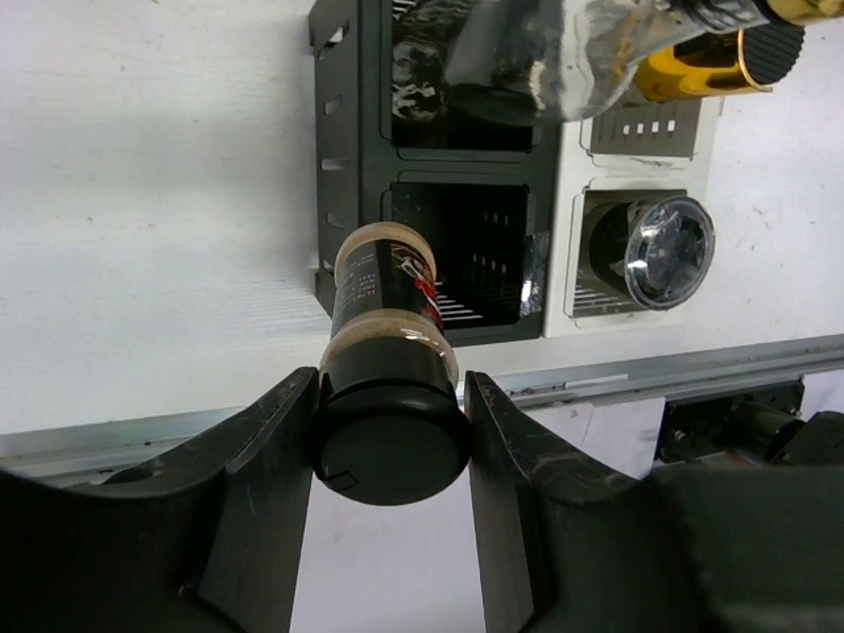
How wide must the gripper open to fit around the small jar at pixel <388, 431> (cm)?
3.6 cm

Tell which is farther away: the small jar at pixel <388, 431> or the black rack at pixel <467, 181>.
The black rack

